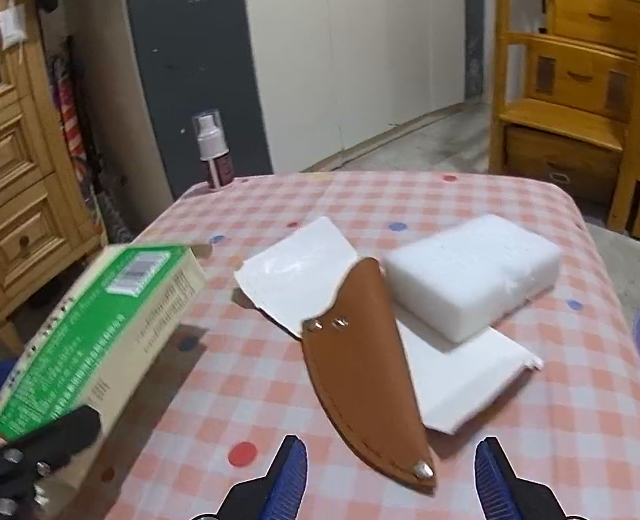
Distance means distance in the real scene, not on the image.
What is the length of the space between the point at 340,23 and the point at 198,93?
658 mm

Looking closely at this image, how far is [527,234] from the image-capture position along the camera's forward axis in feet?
0.82

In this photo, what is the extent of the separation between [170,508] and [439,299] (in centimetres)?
17.3

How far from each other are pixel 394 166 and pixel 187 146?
0.83 meters

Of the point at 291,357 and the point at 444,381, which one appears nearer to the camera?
the point at 444,381

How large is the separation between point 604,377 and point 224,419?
208mm

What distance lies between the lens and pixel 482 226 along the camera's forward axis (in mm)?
266

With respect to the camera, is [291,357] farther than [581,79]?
No

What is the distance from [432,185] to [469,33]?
7.434ft

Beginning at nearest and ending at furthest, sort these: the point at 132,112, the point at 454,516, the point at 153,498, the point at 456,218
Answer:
the point at 454,516 → the point at 153,498 → the point at 456,218 → the point at 132,112

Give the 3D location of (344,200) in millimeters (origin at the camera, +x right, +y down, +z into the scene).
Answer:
(23, -58, 398)

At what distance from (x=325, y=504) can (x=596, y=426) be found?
5.35 inches

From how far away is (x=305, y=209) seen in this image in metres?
0.39

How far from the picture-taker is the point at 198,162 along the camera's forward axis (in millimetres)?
1180

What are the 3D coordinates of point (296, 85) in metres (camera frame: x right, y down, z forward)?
(-0.101, -0.617, 1.373)

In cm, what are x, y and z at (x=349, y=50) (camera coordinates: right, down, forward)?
(8.1, -84.0, 149.6)

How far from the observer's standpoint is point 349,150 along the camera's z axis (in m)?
1.69

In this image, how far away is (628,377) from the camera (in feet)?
0.59

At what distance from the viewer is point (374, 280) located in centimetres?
24.1

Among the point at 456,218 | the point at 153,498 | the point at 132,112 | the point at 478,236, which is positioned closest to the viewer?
the point at 153,498

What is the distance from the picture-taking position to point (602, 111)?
3.870ft

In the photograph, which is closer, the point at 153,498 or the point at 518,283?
the point at 153,498

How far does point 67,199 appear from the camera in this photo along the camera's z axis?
1044mm
